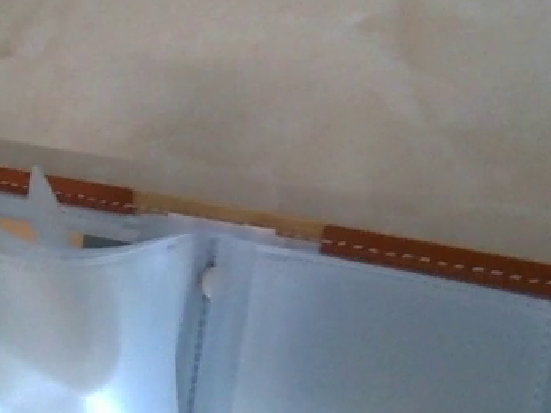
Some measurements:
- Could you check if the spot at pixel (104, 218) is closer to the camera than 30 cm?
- Yes.
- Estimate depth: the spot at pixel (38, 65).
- 15.3 cm.
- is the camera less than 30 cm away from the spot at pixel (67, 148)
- Yes.
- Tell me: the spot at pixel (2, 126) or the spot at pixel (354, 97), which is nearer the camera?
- The spot at pixel (354, 97).
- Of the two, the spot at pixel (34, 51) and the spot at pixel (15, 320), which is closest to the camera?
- The spot at pixel (15, 320).
